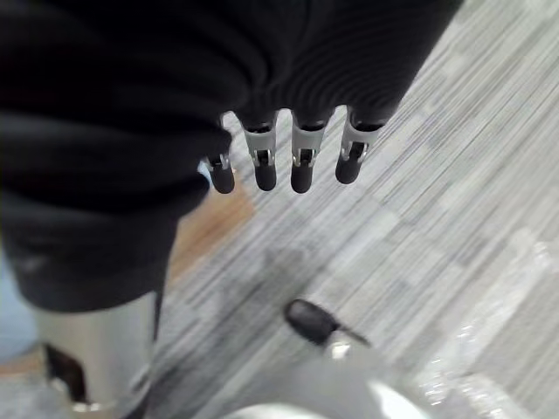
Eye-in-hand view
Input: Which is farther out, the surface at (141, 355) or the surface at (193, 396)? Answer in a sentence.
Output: The surface at (193, 396) is the farther one.
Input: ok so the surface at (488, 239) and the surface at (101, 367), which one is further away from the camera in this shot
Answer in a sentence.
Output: The surface at (488, 239) is further.
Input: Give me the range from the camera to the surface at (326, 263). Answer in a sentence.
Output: That's 57.7 cm.
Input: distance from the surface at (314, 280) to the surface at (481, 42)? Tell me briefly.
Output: Around 65.3 cm, point to point.
